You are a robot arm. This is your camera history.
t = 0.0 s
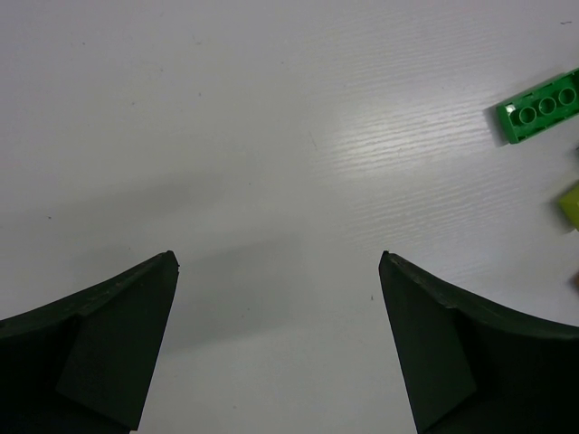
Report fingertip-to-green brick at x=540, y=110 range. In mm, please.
243 millimeters.
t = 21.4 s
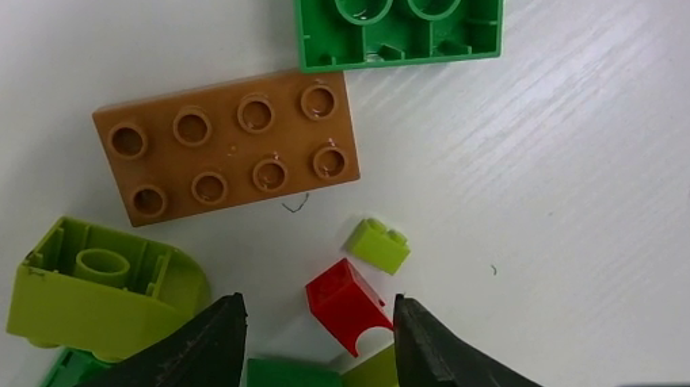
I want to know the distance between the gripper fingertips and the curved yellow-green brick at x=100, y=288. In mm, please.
56 millimeters.
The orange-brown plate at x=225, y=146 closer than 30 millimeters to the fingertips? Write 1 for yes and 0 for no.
0
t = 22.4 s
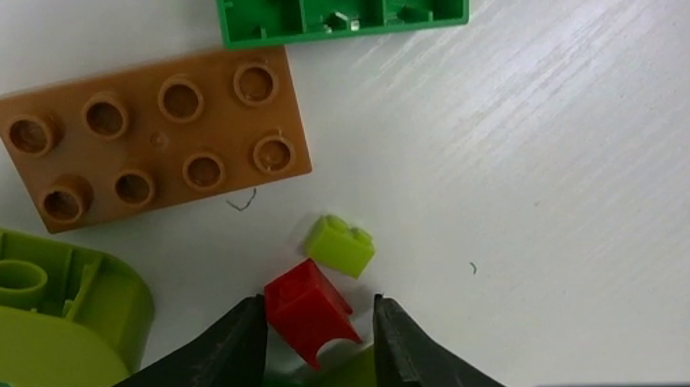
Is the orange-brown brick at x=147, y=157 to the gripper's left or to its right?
Left.
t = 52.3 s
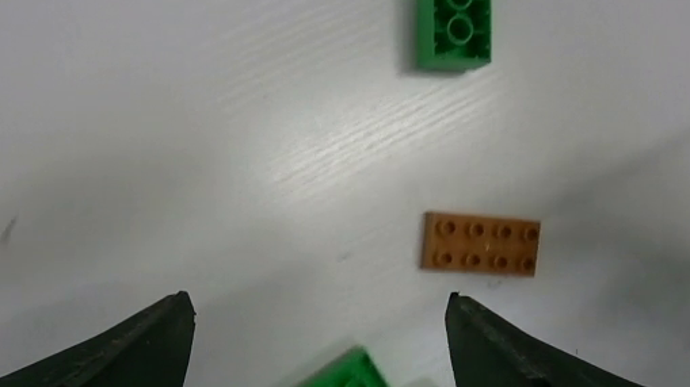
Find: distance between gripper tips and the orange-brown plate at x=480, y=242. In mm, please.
154 millimeters.
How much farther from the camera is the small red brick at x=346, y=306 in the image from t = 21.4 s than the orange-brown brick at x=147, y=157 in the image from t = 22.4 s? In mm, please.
39 millimeters.
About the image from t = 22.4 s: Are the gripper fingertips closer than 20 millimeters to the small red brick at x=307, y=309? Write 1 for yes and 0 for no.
1
